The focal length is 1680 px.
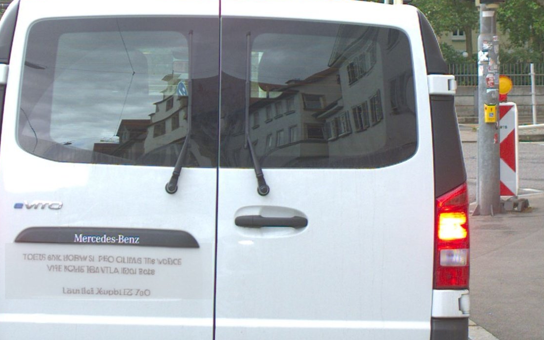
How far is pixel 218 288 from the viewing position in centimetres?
573

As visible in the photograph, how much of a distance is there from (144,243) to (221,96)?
1.84ft

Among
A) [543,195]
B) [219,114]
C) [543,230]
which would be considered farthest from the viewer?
[543,195]

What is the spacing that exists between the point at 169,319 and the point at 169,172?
1.64ft

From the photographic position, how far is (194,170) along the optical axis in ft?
18.6

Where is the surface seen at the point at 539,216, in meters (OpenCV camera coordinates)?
(2.87, 0.50, 18.27)

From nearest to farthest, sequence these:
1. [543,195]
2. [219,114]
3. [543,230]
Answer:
[219,114]
[543,230]
[543,195]

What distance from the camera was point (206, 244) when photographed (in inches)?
223

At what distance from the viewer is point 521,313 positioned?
10.8 meters

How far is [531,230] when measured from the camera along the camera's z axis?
16563mm

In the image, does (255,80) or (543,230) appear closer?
(255,80)

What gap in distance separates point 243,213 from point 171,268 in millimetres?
309

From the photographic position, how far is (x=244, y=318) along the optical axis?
569cm

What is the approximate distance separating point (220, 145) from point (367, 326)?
79cm

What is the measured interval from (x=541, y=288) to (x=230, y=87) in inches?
268

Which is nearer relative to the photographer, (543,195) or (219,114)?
(219,114)

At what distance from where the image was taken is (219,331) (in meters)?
5.72

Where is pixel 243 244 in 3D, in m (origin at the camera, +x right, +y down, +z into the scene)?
(-0.10, 0.25, 5.65)

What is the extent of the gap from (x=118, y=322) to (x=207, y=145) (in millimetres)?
669

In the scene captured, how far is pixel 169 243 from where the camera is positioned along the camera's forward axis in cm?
567

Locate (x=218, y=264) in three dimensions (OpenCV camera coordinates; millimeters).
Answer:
(-184, 320, 5726)

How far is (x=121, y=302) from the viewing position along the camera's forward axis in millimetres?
5669
